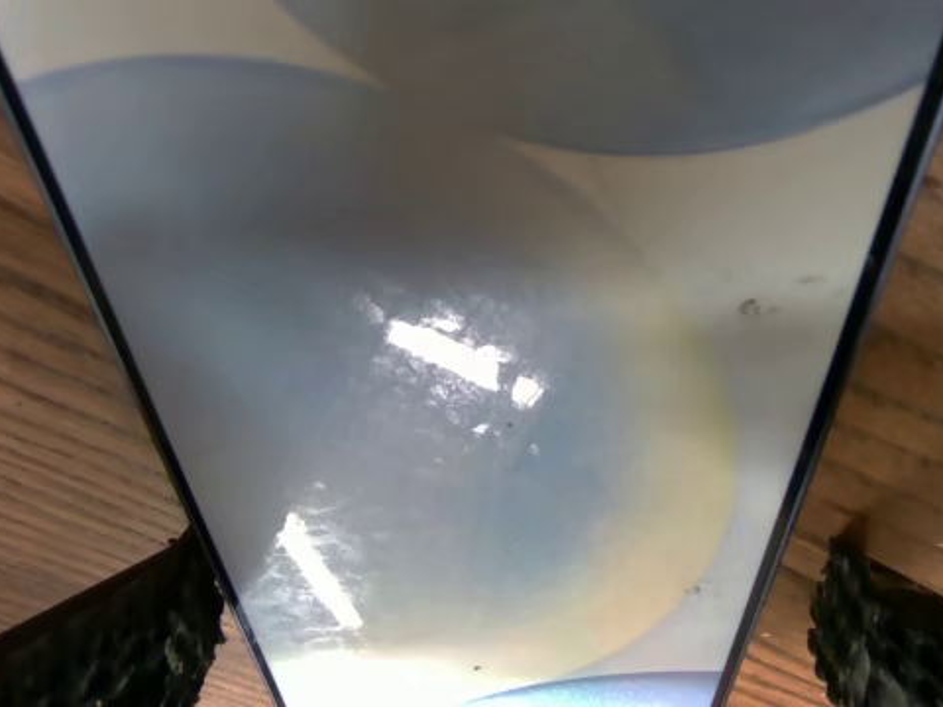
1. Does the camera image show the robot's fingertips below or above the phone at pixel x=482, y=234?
below
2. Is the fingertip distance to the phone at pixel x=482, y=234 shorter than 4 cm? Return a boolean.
false
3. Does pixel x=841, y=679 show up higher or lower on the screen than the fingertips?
lower
